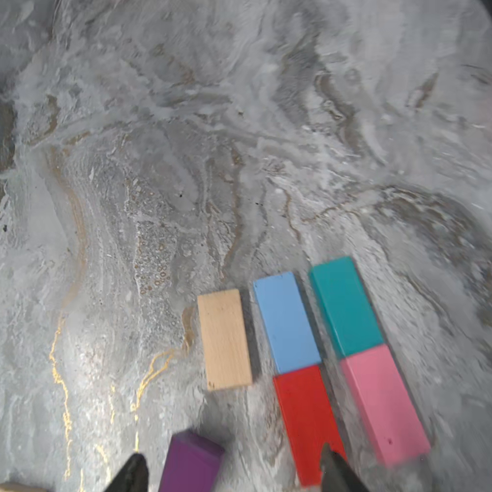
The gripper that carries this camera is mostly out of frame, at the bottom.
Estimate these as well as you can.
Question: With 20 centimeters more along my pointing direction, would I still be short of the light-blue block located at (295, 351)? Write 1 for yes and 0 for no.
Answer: 0

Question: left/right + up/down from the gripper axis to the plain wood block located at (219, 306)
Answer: left: 1.3 centimeters, down: 2.3 centimeters

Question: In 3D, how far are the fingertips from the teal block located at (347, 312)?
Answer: 14.5 centimeters

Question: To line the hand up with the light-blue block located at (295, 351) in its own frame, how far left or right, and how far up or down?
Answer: right: 3.6 centimeters, down: 4.1 centimeters

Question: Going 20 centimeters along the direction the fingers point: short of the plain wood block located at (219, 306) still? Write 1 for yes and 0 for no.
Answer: 0

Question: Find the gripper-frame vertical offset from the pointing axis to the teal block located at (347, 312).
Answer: down: 2.4 centimeters

